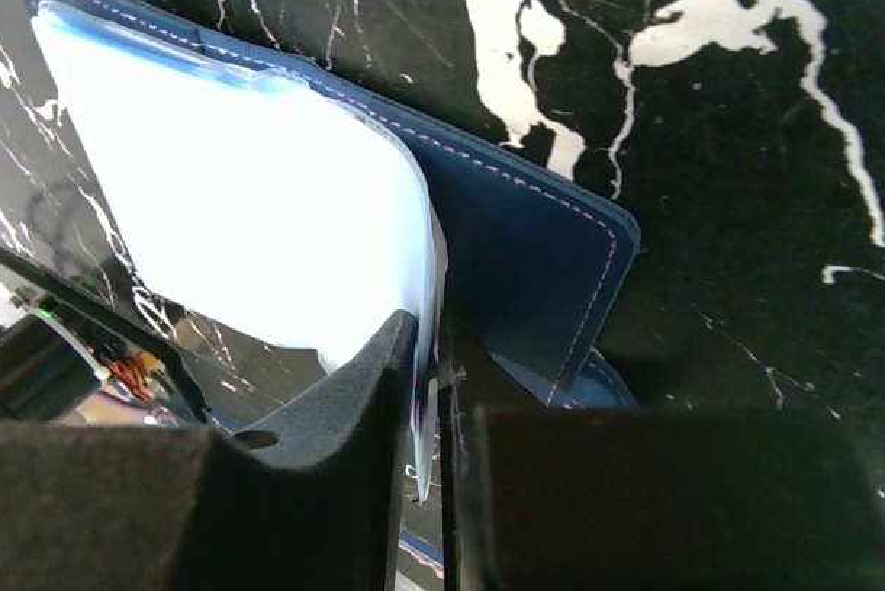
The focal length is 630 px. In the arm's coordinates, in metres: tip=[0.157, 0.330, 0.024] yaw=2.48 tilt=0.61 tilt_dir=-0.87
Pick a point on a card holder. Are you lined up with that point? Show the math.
Card holder: pixel (543, 241)
Going straight down, the gripper lands at: (447, 297)
Gap right in the picture ≈ 0.025 m
Gap up in the picture ≈ 0.035 m
Picture right, in the arm's axes = (cos(yaw), sin(yaw)) = (cos(2.48), sin(2.48)) = (-0.789, 0.614)
Picture up, in the arm's axes = (-sin(yaw), cos(yaw)) = (-0.614, -0.789)
Move = gap right * picture right + gap up * picture up = 0.025 * (-0.789, 0.614) + 0.035 * (-0.614, -0.789) = (-0.041, -0.012) m
Goal = tip + move = (0.157, 0.330) + (-0.041, -0.012) = (0.116, 0.318) m
Length of the move = sqrt((-0.041)^2 + (-0.012)^2) = 0.043 m
Lined up (within 0.02 m)? 0.043 >= 0.02, so no
